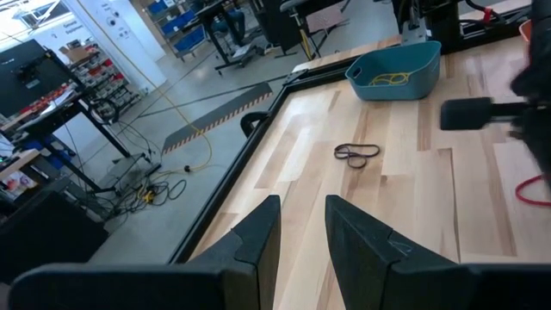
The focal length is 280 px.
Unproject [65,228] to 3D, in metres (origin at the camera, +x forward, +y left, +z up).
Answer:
(2.106, 1.626, -0.542)

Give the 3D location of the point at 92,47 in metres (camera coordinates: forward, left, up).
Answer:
(5.063, 3.401, 2.015)

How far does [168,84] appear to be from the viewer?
5.691 meters

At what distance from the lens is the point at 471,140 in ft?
1.188

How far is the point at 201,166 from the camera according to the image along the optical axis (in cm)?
255.4

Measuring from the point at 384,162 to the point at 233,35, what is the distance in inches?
188.17

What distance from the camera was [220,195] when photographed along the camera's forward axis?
0.509 metres

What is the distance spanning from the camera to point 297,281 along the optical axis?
32.5cm

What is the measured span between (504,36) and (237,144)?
2.226 metres

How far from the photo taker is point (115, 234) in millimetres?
2329

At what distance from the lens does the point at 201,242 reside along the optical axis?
452 mm

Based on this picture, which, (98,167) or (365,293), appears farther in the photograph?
(98,167)

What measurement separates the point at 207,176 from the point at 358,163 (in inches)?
81.16

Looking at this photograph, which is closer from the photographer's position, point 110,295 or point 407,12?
point 110,295

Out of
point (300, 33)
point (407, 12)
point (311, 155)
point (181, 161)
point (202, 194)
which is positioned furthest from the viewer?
point (181, 161)

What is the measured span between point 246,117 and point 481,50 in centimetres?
48.6

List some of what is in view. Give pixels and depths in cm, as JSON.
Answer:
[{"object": "blue basket", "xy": [396, 73], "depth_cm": 56.4}]

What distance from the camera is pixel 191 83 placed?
5.130 meters
